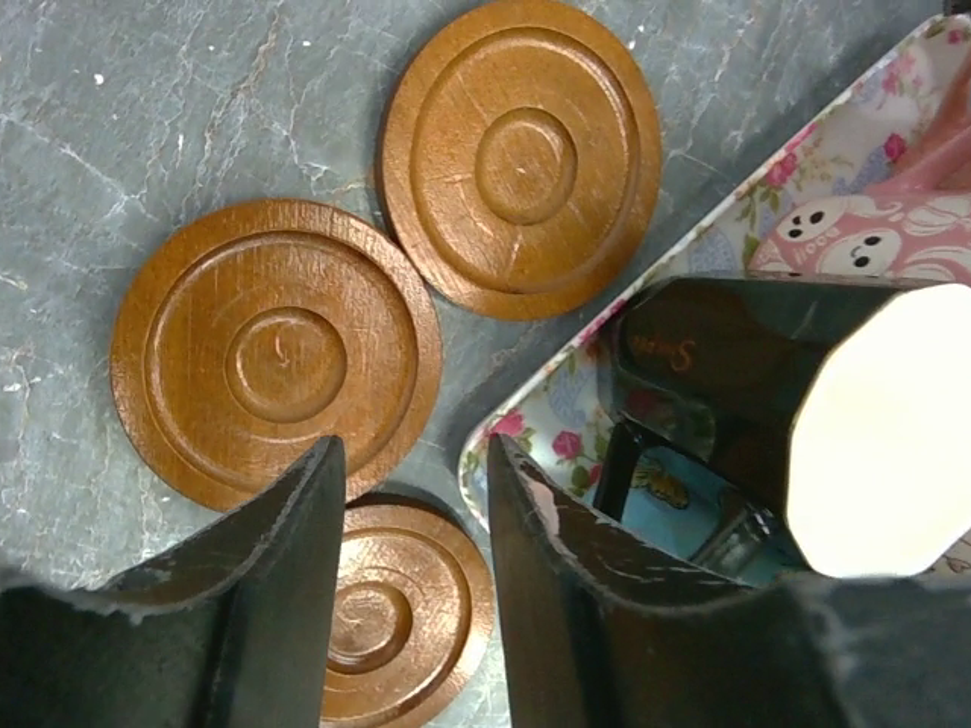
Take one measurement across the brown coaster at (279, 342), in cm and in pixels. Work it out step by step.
Actual size ~ 10.6 cm
Edges: (112, 365), (438, 338)
Size in the image = sqrt((438 - 112)**2 + (365 - 338)**2) = 327 px
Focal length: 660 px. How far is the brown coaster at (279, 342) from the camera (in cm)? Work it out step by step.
Distance = focal length * actual size / size in the image = 660 * 10.6 / 327 = 21.4 cm
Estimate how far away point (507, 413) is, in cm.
25.9
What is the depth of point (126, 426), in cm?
20.4
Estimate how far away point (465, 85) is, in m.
0.22
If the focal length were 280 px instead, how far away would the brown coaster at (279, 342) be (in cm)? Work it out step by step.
Distance = focal length * actual size / size in the image = 280 * 10.6 / 327 = 9.1 cm
